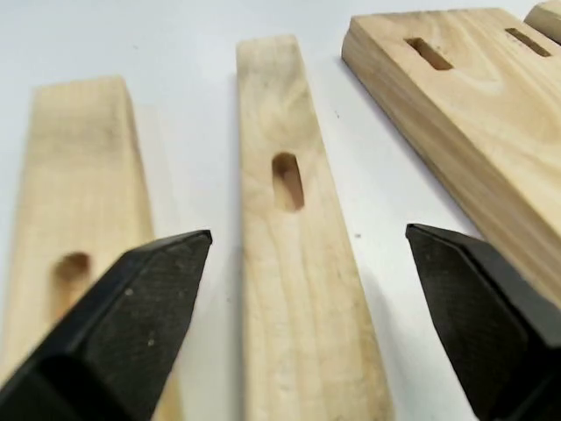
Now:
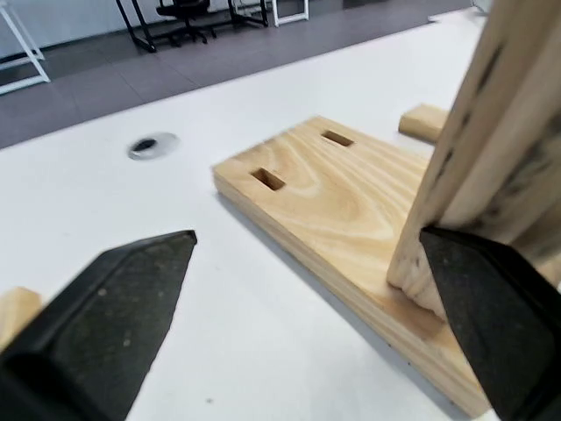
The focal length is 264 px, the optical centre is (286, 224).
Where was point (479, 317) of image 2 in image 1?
on the gripper
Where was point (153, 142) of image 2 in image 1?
out of view
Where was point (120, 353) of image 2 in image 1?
on the gripper
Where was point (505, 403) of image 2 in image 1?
on the gripper
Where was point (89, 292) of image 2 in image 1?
on the gripper
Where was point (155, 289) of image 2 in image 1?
on the gripper
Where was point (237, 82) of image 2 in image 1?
out of view
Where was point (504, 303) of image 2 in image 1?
on the gripper
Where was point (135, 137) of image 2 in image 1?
out of view
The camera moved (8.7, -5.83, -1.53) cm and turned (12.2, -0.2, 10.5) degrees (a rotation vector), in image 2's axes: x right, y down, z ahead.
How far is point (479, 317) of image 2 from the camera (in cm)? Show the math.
Match in image 1: it moves with the camera, so can't triangulate
Depth: about 6.7 cm
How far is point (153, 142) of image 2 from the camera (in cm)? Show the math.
Match in image 1: out of view, so can't triangulate
Depth: about 32.8 cm
